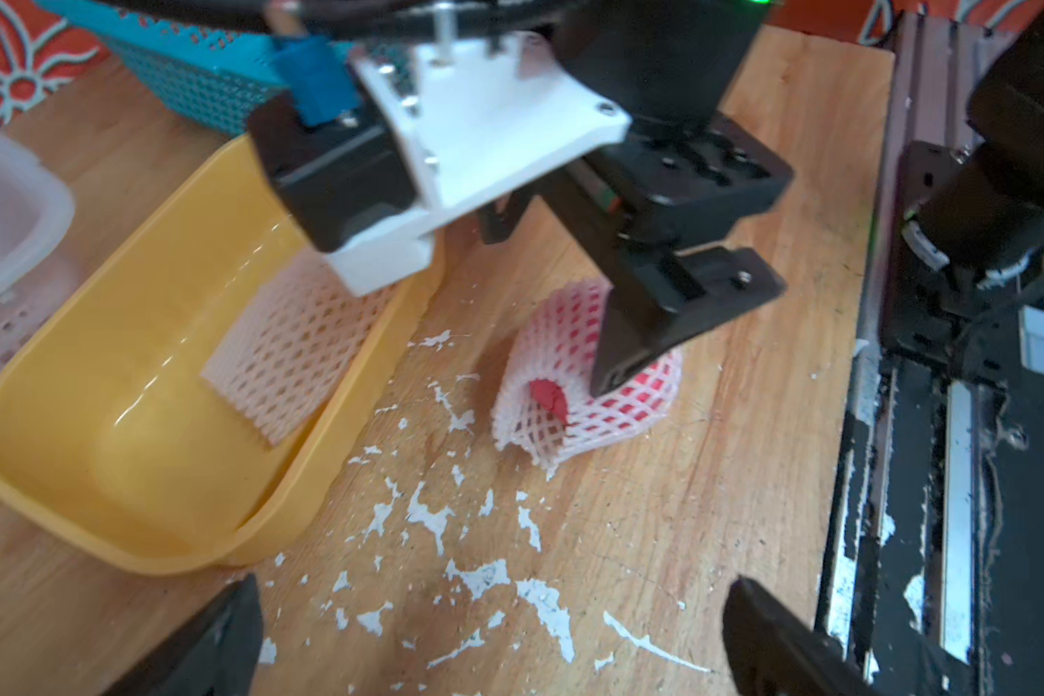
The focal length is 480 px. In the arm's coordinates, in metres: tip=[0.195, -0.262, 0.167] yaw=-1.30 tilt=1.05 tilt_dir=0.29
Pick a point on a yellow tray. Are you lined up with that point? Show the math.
Yellow tray: at (110, 445)
Spot straight below the gripper: (505, 641)
Error right in the picture ≈ -0.223 m
Error up in the picture ≈ 0.089 m
Picture right, in the arm's axes = (cos(yaw), sin(yaw)) = (cos(-1.30), sin(-1.30)) = (0.267, -0.964)
Picture up, in the arm's axes = (-sin(yaw), cos(yaw)) = (0.964, 0.267)
Move = error right × picture right + error up × picture up = -0.223 × (0.267, -0.964) + 0.089 × (0.964, 0.267) = (0.026, 0.239) m
New position = tip + move = (0.195, -0.262) + (0.026, 0.239) = (0.221, -0.023) m
Length of the move = √(0.026² + 0.239²) = 0.240 m
Lined up (within 0.02 m)? 0.240 ≥ 0.02, so no
